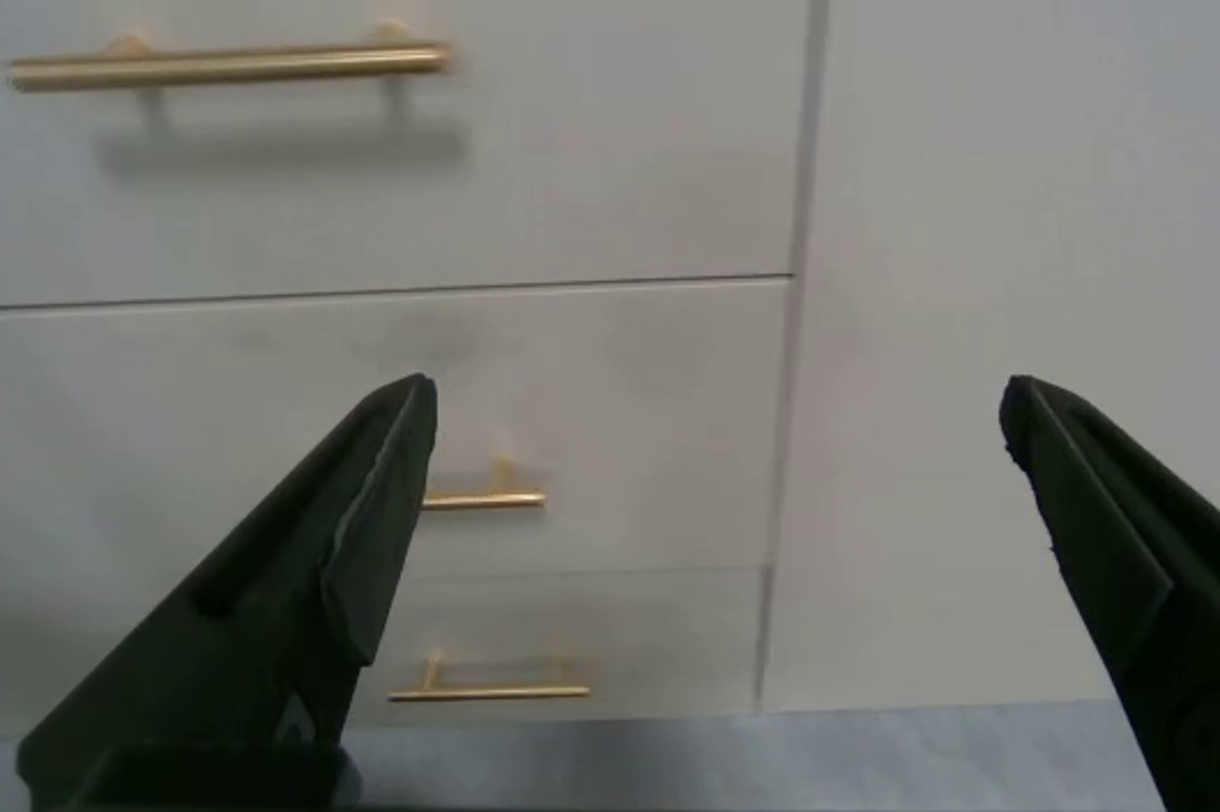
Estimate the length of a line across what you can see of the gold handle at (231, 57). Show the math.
Real span ≈ 13.3 cm
Endpoints: (7, 67), (446, 48)
Apparent span = √((446 − 7)² + (67 − 48)²) = 439 px
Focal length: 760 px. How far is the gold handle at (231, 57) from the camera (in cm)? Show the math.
Depth = focal length × real span ÷ apparent span = 760 × 13.3 ÷ 439 = 23.0 cm
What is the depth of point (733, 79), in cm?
26.3
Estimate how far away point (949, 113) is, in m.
0.274
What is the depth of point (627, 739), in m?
0.695
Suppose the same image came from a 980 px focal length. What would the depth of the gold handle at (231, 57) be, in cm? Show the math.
Depth = focal length × real span ÷ apparent span = 980 × 13.3 ÷ 439 = 29.7 cm
